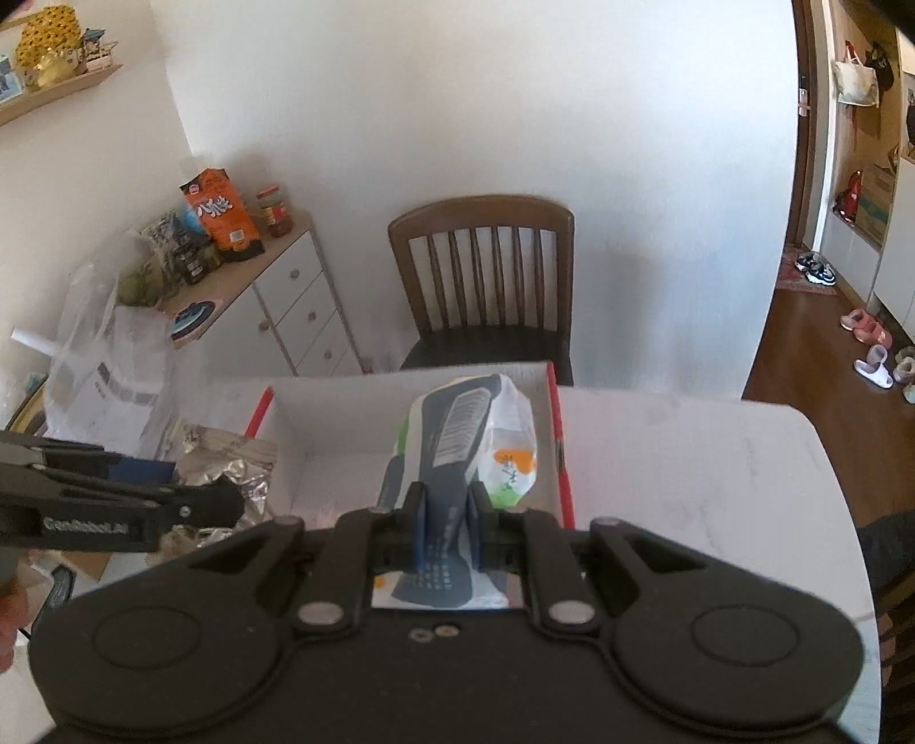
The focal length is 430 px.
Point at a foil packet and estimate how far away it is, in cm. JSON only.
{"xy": [229, 464], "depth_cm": 20.0}
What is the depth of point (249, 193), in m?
1.057
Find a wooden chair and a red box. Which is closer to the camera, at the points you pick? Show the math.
Wooden chair: at (486, 275), depth ≈ 110.4 cm
Red box: at (558, 452), depth ≈ 30.3 cm
Comparison: 30.3 < 110.4
Answer: red box
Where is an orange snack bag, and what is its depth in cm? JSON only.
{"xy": [221, 212], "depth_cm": 89.5}
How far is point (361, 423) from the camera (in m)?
0.435
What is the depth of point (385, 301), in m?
1.251
